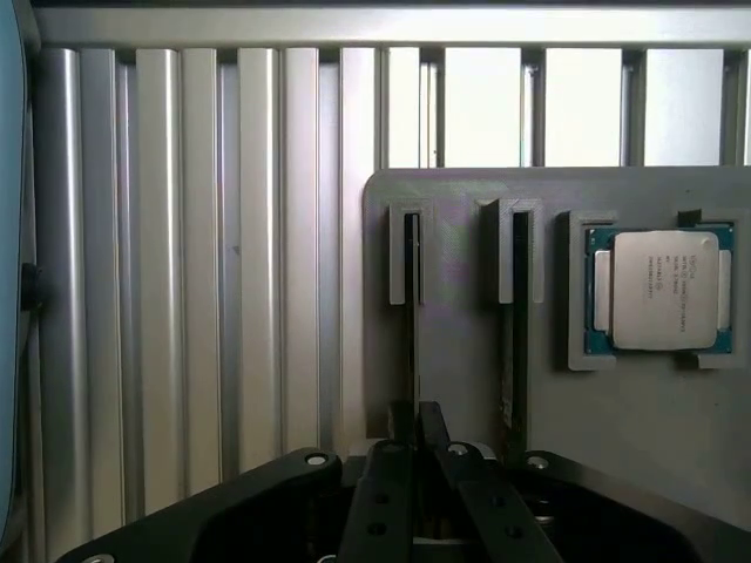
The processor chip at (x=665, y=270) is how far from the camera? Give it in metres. 0.161 metres.
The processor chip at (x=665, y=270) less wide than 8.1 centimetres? Yes.
